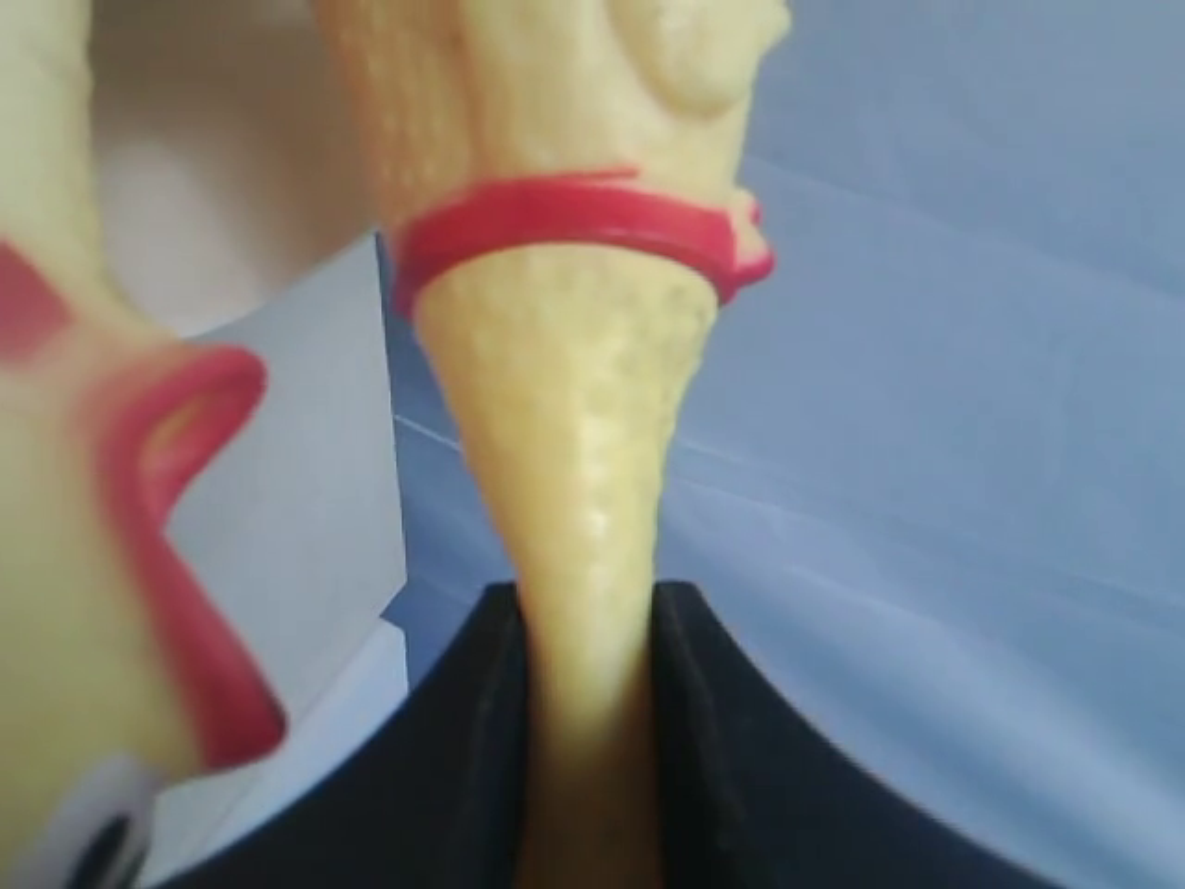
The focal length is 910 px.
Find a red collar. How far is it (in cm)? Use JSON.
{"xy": [569, 208], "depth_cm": 9.9}
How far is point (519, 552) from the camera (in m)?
0.11
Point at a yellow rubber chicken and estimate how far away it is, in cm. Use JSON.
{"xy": [552, 143], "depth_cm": 9.9}
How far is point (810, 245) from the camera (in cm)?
48.3
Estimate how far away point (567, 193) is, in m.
0.10
